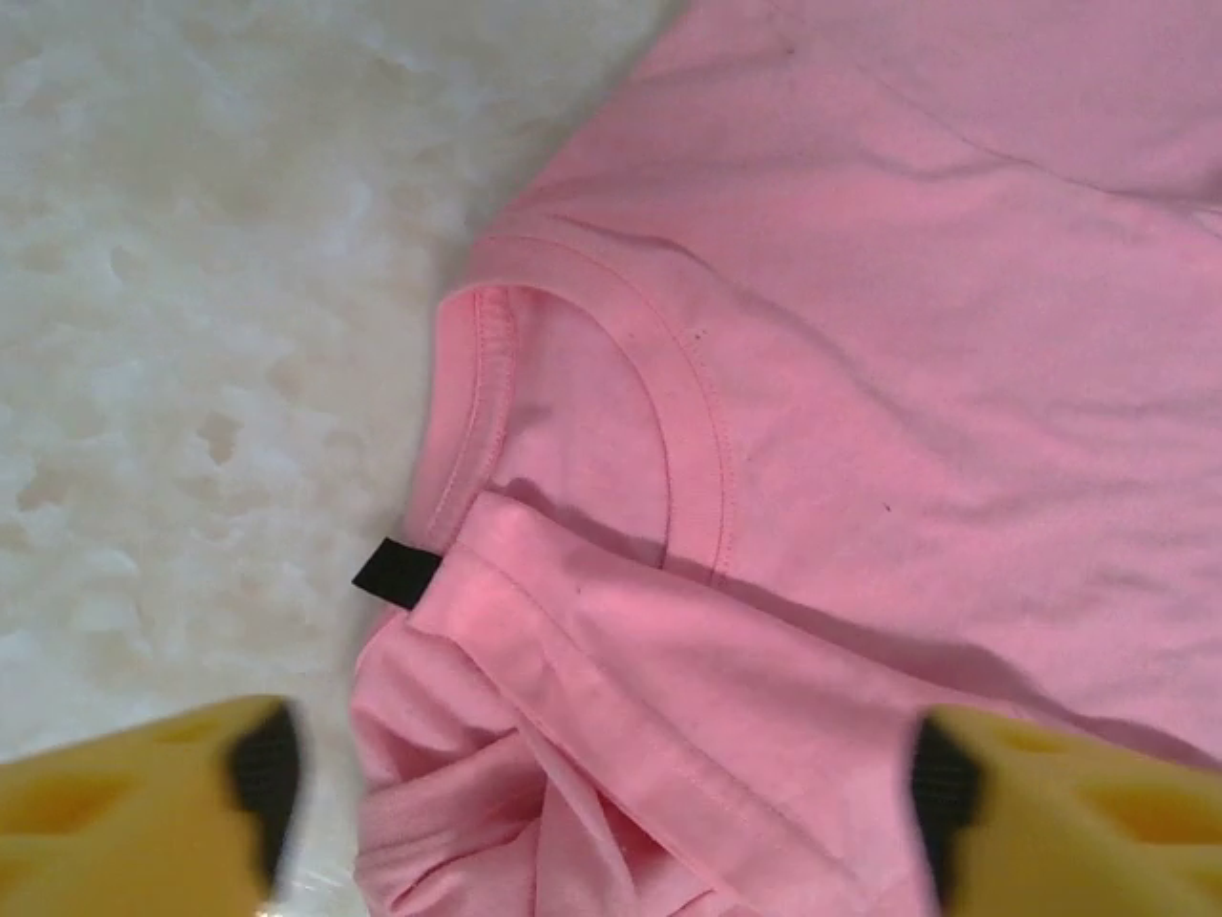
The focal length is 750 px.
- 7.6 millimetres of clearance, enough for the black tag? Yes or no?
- no
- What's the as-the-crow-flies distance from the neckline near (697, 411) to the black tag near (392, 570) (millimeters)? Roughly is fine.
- about 99 millimetres
